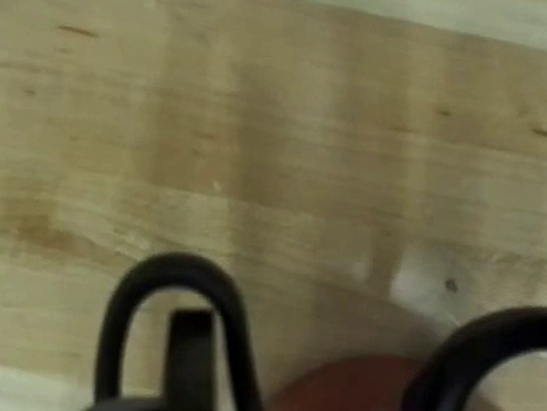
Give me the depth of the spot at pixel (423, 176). 25.6 cm
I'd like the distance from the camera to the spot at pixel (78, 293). 24.9 cm
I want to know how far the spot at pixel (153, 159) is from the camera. 24.8 cm
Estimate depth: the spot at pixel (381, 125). 25.4 cm
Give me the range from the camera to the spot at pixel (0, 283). 24.6 cm
